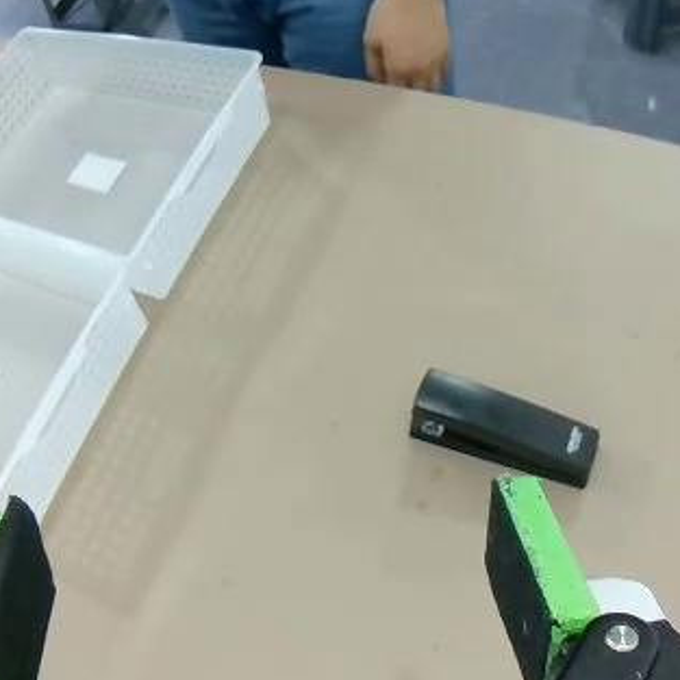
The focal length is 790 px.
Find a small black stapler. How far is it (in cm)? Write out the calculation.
Position in the image: (461, 413)
Edges: (416, 401), (594, 457)
Size in pixels = sqrt((594 - 416)**2 + (457 - 401)**2) = 187 px
Actual size ~ 11.1 cm
Distance = focal length * actual size / size in pixels = 790 * 11.1 / 187 = 46.9 cm
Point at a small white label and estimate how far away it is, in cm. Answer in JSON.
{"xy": [94, 172], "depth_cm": 68.2}
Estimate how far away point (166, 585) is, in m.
0.490
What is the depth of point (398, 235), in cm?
58.8
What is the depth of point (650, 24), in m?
1.750
